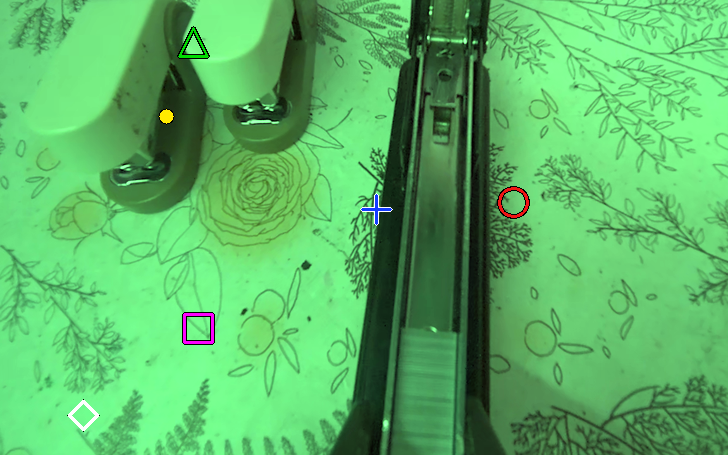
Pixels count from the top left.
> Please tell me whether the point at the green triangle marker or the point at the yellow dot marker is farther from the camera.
The point at the yellow dot marker.
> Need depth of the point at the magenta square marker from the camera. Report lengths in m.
0.135 m.
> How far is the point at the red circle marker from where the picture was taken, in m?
0.132 m.
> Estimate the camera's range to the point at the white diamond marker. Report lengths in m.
0.132 m.
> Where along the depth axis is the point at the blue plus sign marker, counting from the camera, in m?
0.138 m.
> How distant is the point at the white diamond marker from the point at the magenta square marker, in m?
0.035 m.
